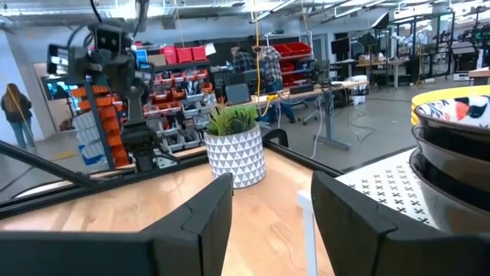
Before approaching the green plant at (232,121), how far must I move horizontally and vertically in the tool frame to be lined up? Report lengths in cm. left 4.3 centimetres, down 9.8 centimetres
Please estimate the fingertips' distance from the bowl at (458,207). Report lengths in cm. 7.8 centimetres
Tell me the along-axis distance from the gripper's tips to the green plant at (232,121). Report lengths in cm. 42.5 centimetres
